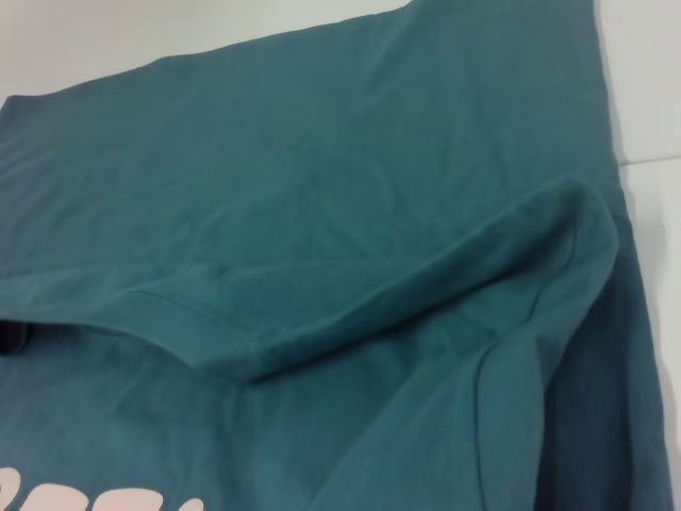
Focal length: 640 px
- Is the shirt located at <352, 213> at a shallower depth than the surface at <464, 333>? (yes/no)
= no
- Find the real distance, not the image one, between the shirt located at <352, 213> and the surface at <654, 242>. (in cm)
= 16
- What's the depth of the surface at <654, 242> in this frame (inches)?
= 11
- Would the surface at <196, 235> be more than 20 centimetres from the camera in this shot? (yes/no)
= yes
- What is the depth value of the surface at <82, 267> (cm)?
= 42
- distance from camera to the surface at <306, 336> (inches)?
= 12
